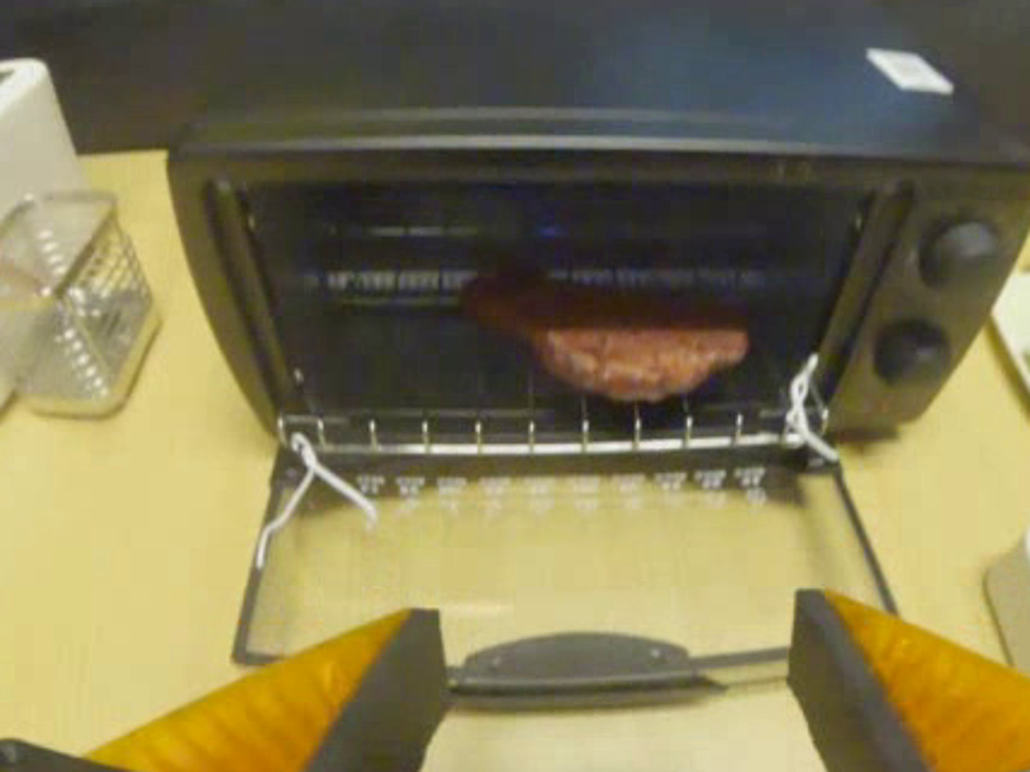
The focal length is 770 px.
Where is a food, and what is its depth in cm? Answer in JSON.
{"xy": [630, 346], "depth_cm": 33.3}
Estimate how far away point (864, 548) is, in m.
0.316
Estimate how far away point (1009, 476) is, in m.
0.367
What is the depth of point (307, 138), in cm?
25.4
